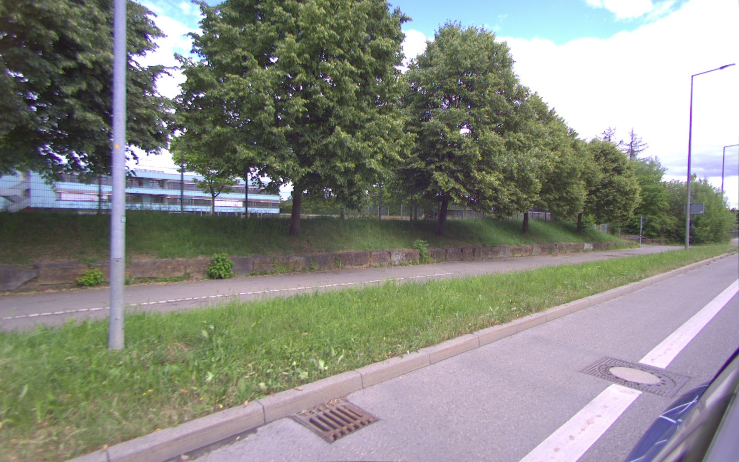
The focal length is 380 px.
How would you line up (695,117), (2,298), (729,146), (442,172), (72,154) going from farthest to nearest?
1. (729,146)
2. (695,117)
3. (442,172)
4. (72,154)
5. (2,298)

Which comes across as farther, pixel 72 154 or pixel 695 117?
pixel 695 117

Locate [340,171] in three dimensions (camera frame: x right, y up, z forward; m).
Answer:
(-0.72, 1.63, 11.66)

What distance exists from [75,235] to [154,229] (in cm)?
203

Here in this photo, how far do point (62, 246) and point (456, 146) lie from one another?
1441cm

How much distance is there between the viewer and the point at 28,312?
660 centimetres

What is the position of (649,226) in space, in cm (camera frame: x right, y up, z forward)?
(3090, 4, 4137)

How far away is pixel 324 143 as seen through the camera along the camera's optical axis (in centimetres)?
1184

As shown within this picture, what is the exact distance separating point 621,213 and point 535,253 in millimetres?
10706

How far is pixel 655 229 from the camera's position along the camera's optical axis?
41.1m

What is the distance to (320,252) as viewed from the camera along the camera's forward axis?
46.7 feet

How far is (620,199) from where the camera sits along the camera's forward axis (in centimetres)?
2864

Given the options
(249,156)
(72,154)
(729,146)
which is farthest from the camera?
(729,146)

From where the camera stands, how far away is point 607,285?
9.08m

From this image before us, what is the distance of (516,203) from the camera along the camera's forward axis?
696 inches

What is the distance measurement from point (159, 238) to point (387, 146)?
7.56 metres

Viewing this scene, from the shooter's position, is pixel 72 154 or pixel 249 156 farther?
pixel 249 156

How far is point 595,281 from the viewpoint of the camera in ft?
29.1

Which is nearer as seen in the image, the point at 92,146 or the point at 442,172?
the point at 92,146

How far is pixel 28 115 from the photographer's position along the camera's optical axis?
23.2 feet

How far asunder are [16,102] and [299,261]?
8214mm

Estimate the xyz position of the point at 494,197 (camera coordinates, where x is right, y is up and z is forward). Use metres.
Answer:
(5.93, 1.29, 17.47)

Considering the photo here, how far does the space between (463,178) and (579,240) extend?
1676 cm
